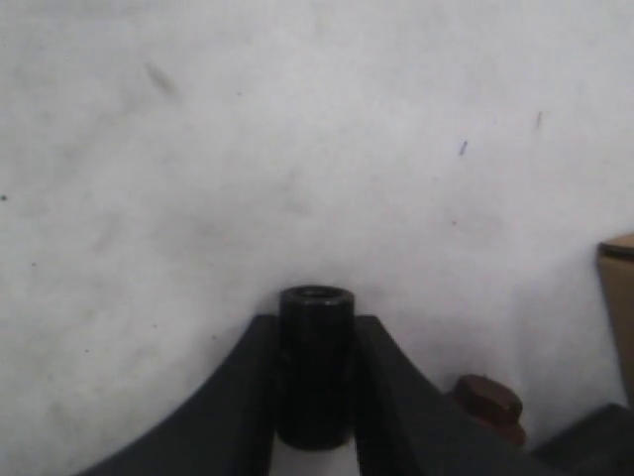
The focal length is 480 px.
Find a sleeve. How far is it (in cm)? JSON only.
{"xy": [317, 382], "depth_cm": 10.4}
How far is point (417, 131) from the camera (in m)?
0.124
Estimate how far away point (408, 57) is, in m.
0.123
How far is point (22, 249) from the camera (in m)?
0.115
